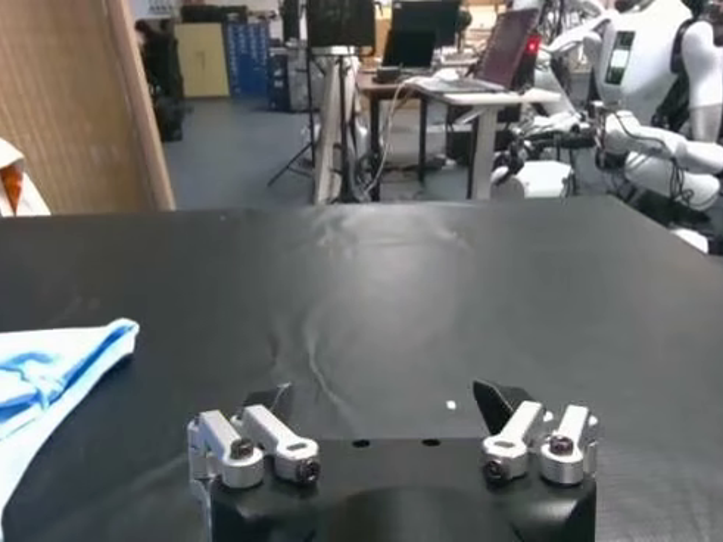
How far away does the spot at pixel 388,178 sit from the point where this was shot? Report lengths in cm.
approximately 348.9 cm
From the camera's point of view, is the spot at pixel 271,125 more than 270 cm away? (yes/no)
yes
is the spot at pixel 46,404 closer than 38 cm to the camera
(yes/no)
yes
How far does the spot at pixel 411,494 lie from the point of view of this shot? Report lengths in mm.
approximately 134 mm
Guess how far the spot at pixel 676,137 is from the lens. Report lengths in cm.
approximately 136.9 cm
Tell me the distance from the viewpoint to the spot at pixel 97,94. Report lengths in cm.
approximately 177.9 cm
